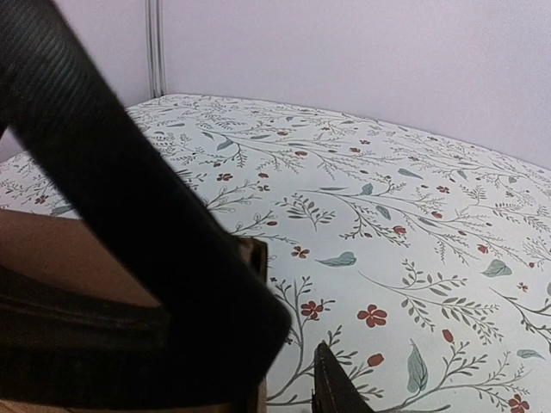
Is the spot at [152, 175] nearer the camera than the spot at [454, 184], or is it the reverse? It looks like the spot at [152, 175] is nearer.
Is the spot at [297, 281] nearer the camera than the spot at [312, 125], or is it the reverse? It looks like the spot at [297, 281] is nearer.
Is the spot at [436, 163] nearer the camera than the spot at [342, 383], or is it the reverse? It looks like the spot at [342, 383] is nearer.
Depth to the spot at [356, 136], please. 414 millimeters from the camera.
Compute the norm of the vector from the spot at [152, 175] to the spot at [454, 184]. The distance is about 352 millimeters.
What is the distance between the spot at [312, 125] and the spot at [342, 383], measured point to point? approx 426 millimeters
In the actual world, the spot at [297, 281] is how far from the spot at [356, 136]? I get 298 millimeters.
